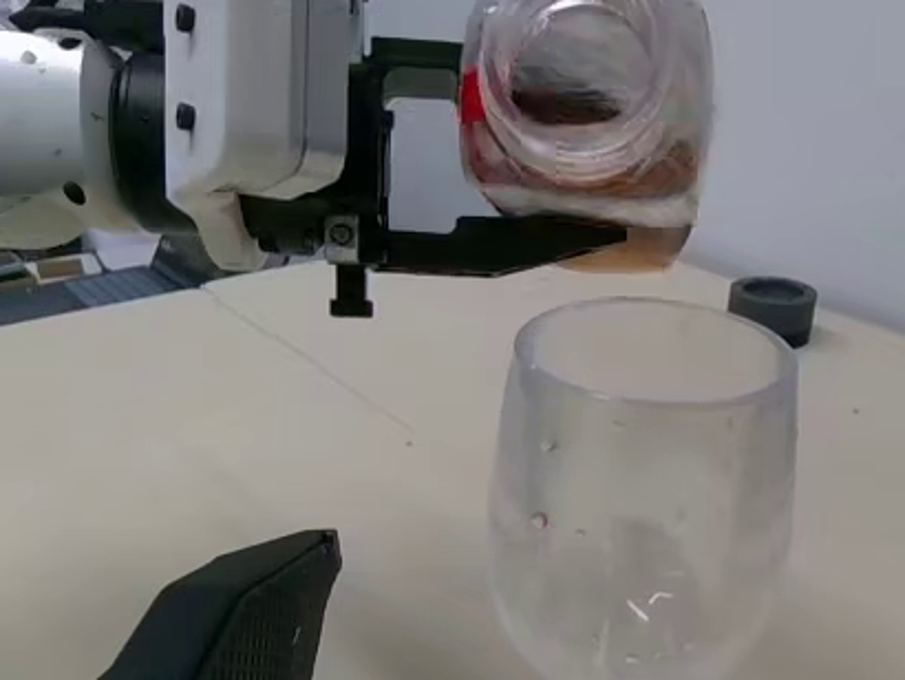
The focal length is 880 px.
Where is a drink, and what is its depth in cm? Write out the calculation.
Pixel: (590, 177)
Edge pixels: (463, 100), (709, 126)
Apparent size = sqrt((709 - 463)^2 + (126 - 100)^2) = 247 px
Physical size: about 6.0 cm
Distance from the camera = focal length * physical size / apparent size = 880 * 6.0 / 247 = 21.4 cm
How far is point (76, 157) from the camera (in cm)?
23.0
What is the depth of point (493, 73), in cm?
20.0
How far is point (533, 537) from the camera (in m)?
0.19
